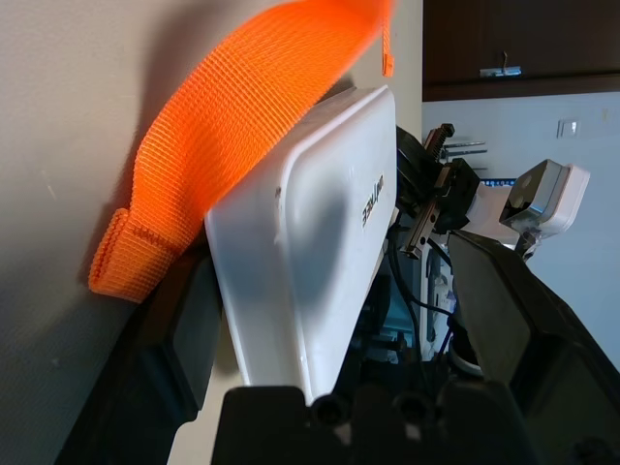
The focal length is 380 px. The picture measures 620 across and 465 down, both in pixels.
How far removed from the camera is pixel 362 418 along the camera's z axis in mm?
62

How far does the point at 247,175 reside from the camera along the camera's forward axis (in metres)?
0.096

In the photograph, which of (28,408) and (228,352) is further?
(228,352)

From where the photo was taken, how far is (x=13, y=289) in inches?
2.84

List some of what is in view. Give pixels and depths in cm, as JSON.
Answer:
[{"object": "orange webbing strap", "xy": [222, 144], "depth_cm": 9.6}]

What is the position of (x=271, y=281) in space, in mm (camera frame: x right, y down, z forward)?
(-10, 12, 101)

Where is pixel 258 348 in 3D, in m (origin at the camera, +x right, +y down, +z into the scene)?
(-0.016, 0.034, 0.115)

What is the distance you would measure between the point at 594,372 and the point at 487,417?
2.2 cm

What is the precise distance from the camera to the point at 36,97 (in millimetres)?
71

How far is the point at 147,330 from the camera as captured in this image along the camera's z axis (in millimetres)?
79

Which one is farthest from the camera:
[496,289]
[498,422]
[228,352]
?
[228,352]

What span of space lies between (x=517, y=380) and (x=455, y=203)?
257mm

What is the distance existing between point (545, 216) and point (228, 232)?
0.239 meters

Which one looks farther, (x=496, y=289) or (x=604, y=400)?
(x=496, y=289)

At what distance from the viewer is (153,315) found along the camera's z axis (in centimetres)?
8.3

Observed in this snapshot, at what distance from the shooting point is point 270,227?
9.5 centimetres

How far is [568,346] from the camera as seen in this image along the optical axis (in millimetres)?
72

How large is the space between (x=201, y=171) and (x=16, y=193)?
0.039 metres
